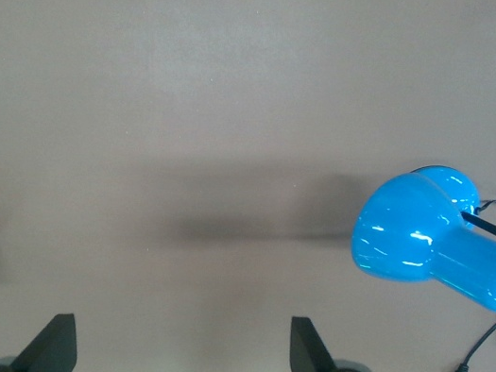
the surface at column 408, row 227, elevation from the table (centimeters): 23.4
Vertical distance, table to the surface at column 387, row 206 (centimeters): 21.5
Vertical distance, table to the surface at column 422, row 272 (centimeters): 24.5
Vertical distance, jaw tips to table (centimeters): 40.6
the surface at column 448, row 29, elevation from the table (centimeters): 0.0
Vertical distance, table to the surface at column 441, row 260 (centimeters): 25.8
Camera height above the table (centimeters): 54.9
